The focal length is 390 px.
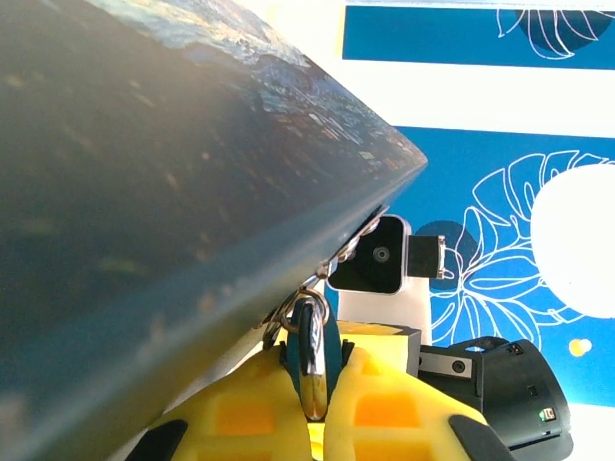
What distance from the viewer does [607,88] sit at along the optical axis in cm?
62.9

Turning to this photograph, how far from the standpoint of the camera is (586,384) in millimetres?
594

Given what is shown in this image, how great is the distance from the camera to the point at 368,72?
2.168ft

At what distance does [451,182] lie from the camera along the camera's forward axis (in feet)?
2.085

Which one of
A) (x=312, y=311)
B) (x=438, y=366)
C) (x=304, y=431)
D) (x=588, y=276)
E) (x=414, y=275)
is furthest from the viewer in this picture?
(x=588, y=276)

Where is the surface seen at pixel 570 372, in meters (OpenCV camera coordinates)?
(0.406, 0.219, 0.597)

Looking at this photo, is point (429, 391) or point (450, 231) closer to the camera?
point (429, 391)

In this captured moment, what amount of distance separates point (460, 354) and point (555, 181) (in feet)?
1.834

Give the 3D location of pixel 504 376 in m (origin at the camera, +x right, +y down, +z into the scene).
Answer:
(0.117, 0.087, 0.232)

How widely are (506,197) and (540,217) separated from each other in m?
0.061

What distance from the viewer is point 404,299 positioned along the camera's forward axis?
212mm

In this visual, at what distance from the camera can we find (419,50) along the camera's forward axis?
65.8 cm

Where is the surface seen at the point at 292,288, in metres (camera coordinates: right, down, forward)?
(-0.003, 0.012, 0.085)

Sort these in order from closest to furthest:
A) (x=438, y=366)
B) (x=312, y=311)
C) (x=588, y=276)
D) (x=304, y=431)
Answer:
(x=304, y=431), (x=312, y=311), (x=438, y=366), (x=588, y=276)

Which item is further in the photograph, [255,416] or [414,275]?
[414,275]

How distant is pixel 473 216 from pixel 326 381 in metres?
0.613

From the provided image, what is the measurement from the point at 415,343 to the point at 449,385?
0.045 m

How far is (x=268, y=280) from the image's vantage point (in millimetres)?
67

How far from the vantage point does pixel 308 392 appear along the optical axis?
72 mm

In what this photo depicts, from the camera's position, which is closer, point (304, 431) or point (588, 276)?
point (304, 431)

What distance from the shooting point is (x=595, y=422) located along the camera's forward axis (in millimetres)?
589

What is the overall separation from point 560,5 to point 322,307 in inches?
31.13

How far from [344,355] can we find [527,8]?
77.6cm
